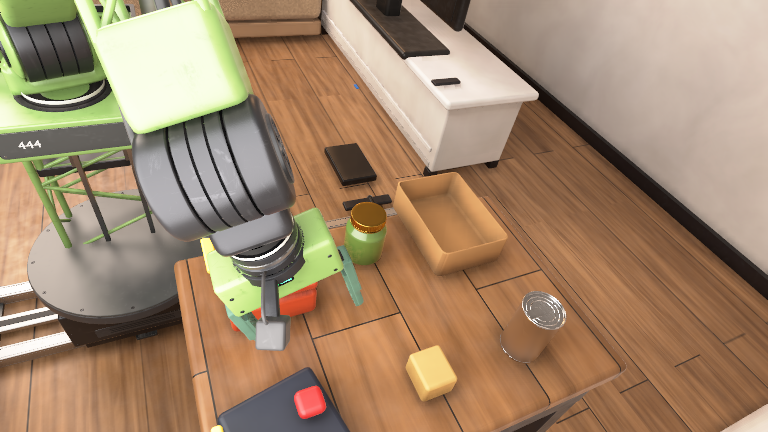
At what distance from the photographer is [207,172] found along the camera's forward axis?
0.291 meters

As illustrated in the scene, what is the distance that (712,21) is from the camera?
197.2cm

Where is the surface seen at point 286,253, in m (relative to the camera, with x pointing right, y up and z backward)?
(-0.082, -0.032, -0.387)

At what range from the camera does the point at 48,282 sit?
122.1cm

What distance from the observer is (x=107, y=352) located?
4.509ft

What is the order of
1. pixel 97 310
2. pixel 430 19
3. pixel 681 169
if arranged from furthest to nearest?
pixel 430 19 → pixel 681 169 → pixel 97 310

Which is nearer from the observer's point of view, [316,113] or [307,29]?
[316,113]

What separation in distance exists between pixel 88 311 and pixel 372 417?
95.7cm

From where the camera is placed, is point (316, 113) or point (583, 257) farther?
point (316, 113)

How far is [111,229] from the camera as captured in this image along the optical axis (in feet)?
4.378

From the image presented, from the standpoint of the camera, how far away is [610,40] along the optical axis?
2.427m

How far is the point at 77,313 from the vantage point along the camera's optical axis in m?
1.172

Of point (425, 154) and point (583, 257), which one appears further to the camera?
point (425, 154)

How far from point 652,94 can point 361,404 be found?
2325 millimetres

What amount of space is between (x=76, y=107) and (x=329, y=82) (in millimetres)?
1914

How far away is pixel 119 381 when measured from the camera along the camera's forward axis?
1320 millimetres

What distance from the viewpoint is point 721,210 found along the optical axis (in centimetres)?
208.4

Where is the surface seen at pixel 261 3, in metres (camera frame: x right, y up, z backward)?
(-0.741, 1.286, -2.774)

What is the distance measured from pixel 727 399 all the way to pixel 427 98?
1594 millimetres

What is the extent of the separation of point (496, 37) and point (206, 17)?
10.754 ft

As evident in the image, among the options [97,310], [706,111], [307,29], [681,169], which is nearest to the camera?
[97,310]

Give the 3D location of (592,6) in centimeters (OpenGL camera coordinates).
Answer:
(113.1, 113.6, -248.6)

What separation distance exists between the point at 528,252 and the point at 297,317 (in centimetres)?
43.1
